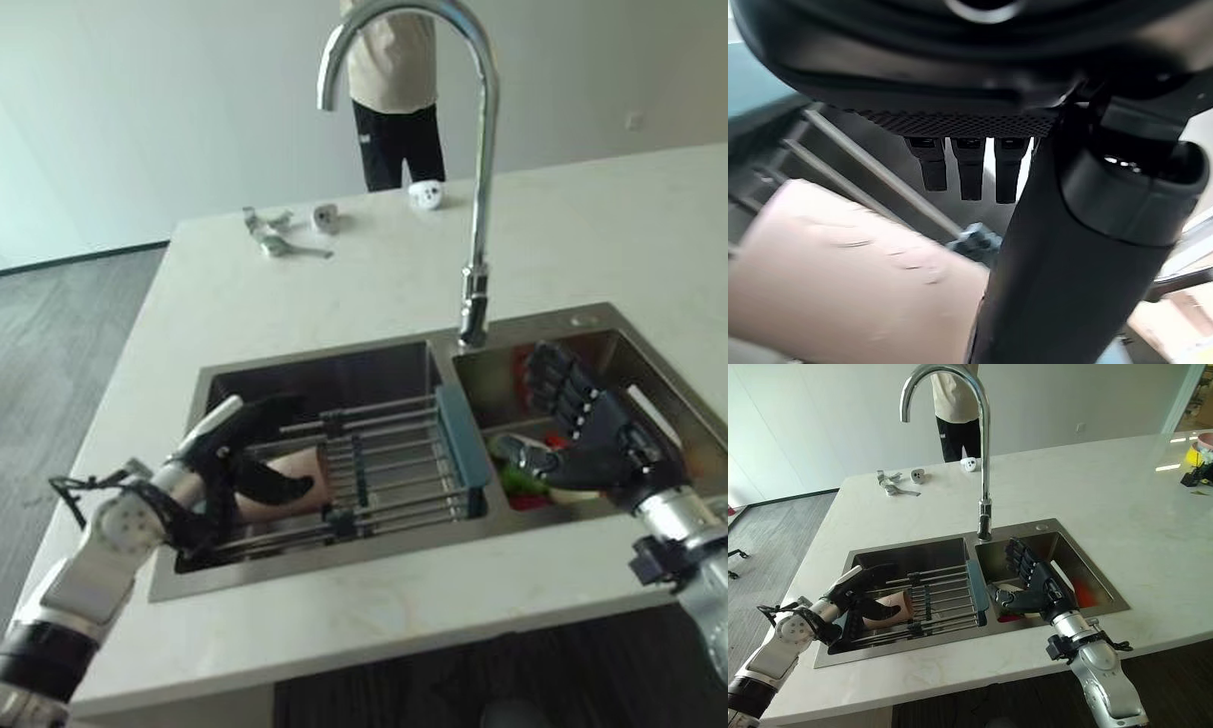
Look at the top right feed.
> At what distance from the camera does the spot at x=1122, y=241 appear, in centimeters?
I'd say 6.4 centimeters.
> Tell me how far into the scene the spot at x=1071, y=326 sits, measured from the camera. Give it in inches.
Close to 3.1 inches.
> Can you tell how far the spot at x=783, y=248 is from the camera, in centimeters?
It's roughly 14.4 centimeters from the lens.
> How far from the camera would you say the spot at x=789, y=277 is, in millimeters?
Roughly 141 millimeters.
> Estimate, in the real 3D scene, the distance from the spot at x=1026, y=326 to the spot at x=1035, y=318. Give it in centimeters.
That's roughly 0.5 centimeters.
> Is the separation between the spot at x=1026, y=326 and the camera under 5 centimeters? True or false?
False.
